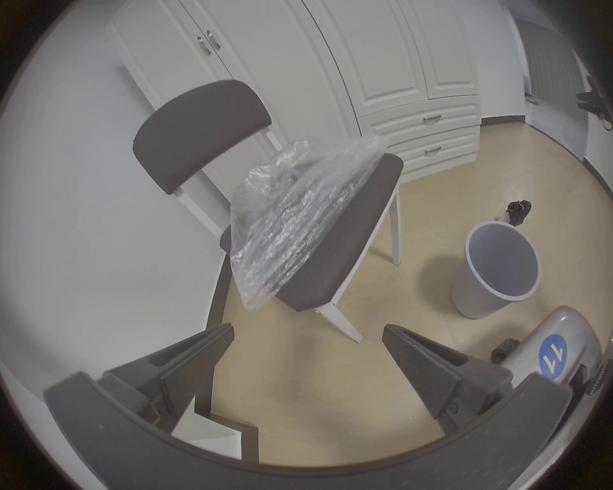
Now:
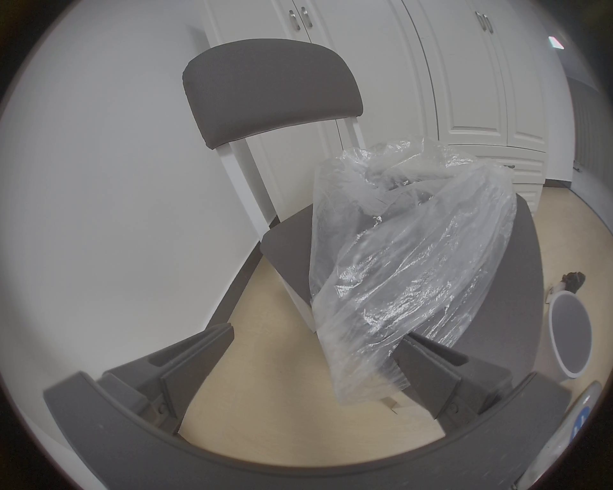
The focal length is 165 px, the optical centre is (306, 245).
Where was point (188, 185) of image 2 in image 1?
[158, 212]
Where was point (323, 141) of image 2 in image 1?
[256, 144]
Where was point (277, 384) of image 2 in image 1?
[270, 344]
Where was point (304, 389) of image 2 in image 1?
[289, 341]
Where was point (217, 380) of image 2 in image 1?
[228, 358]
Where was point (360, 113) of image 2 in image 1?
[270, 123]
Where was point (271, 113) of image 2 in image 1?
[199, 157]
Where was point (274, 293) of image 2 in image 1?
hidden
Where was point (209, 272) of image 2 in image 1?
[197, 276]
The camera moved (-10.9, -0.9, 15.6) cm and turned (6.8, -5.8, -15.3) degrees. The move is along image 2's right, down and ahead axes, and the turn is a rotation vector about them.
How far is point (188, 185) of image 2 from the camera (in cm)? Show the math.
In image 1: (158, 212)
Lens distortion: too large to triangulate
Estimated depth ≈ 57.9 cm
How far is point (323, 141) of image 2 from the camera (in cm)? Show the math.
In image 1: (256, 144)
Lens distortion: too large to triangulate
Estimated depth ≈ 59.8 cm
